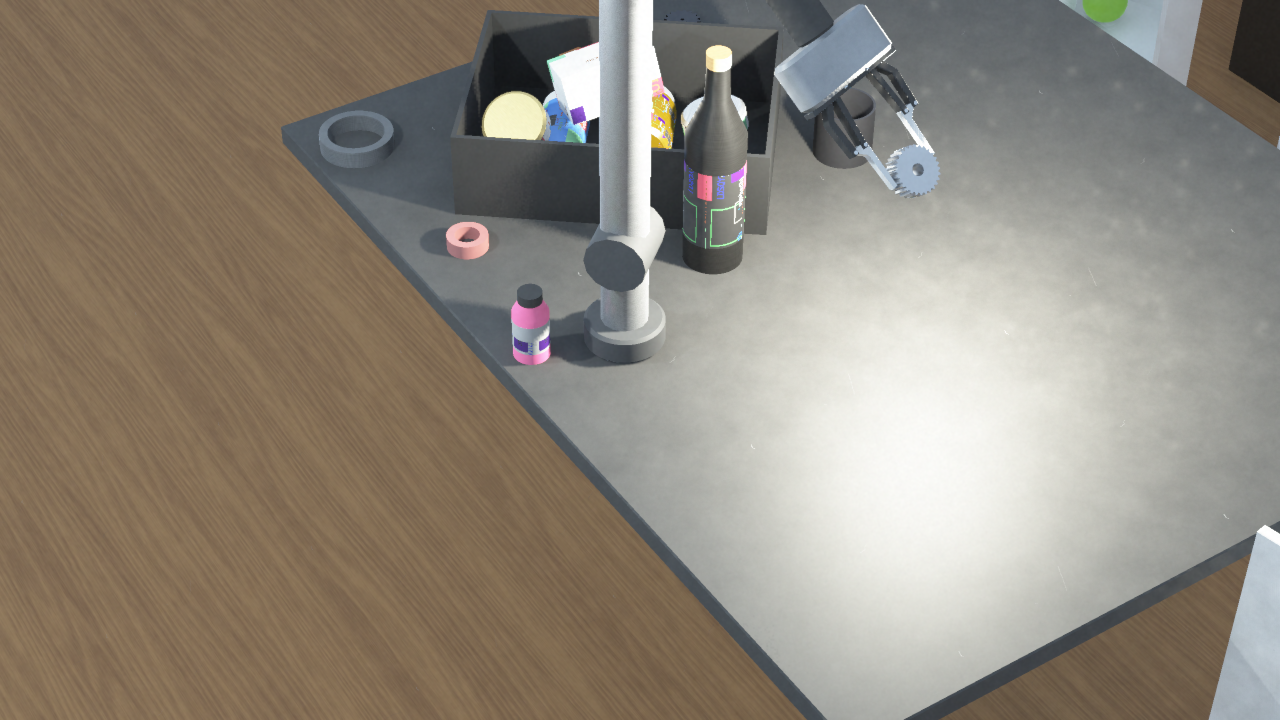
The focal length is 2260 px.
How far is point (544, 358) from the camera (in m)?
2.677
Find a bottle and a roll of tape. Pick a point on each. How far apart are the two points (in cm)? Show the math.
Bottle: pixel (715, 174), depth ≈ 270.7 cm
Roll of tape: pixel (467, 247), depth ≈ 281.5 cm
Gap in the image plane ≈ 31.6 cm
Depth gap = 281.5 - 270.7 = 10.8 cm
Total distance = √(gap in the image plane² + depth gap²) = √(31.6² + 10.8²) = 33.4 cm
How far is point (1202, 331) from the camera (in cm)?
272.7
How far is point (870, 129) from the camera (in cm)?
295.7
